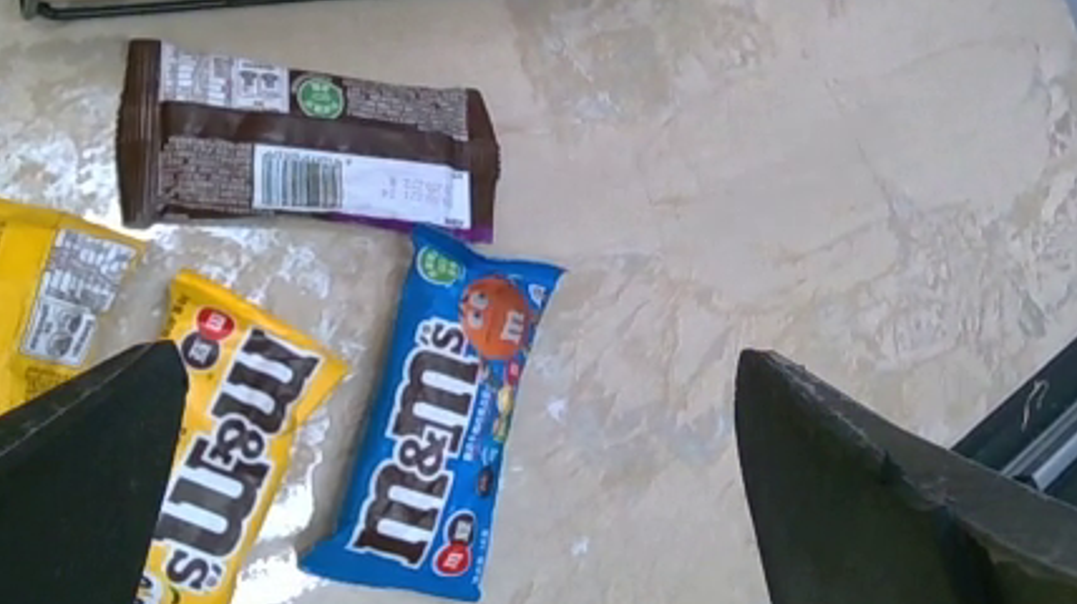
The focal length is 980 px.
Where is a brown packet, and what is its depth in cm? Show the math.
Location: (227, 137)
Endpoints: (119, 132), (496, 149)
Apparent span = √((496 - 119)² + (149 - 132)²) = 377 px
True span ≈ 13.7 cm
Distance from the camera = focal length · true span / apparent span = 980 · 13.7 / 377 = 35.6 cm
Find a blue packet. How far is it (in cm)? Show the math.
Location: (424, 486)
Endpoints: (389, 586), (474, 251)
Apparent span = √((474 - 389)² + (586 - 251)²) = 346 px
True span ≈ 12.0 cm
Distance from the camera = focal length · true span / apparent span = 980 · 12.0 / 346 = 34.0 cm
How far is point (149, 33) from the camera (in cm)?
33.9
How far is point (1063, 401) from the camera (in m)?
0.539
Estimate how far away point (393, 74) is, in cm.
38.1
